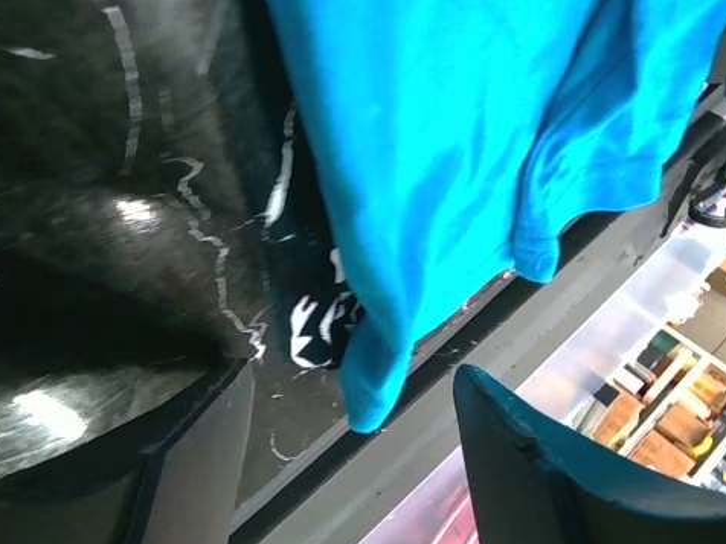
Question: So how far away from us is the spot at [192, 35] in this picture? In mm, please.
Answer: 91 mm

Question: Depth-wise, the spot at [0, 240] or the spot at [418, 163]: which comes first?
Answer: the spot at [0, 240]

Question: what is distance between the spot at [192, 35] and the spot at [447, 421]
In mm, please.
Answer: 273 mm

